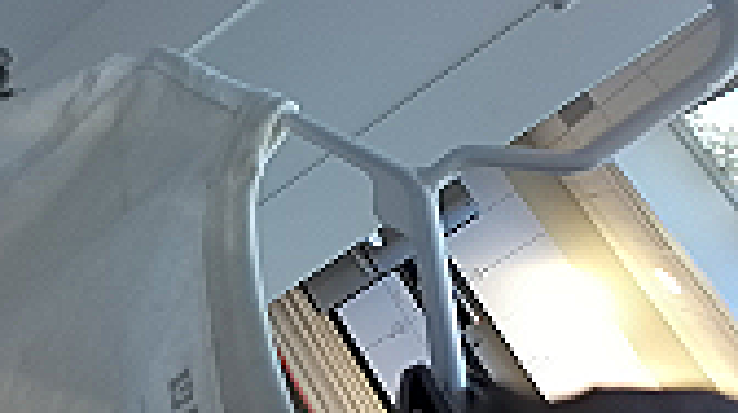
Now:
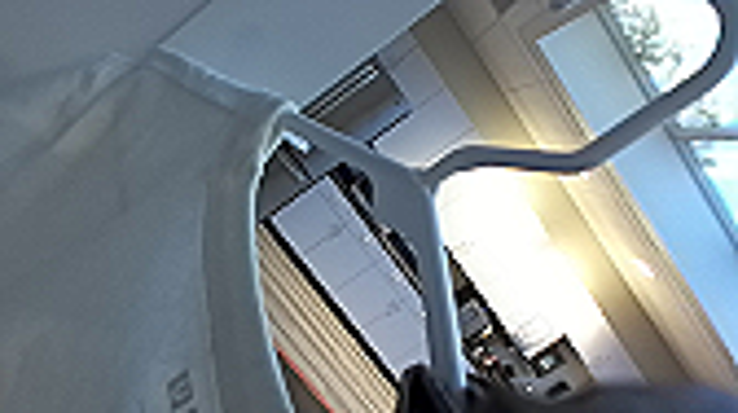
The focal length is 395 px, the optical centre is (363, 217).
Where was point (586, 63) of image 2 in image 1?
[663, 175]
